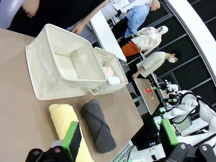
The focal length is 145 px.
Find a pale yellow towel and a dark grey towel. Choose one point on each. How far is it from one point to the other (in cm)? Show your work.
Pale yellow towel: pixel (61, 119), depth ≈ 39.3 cm
Dark grey towel: pixel (96, 125), depth ≈ 52.2 cm
Difference across the image ≈ 10.1 cm
Depth difference = 52.2 − 39.3 = 12.9 cm
Total distance = √(difference across the image² + depth difference²) = √(10.1² + 12.9²) = 16.4 cm
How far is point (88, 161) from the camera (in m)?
0.370
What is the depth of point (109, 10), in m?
3.231
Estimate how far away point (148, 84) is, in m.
2.675
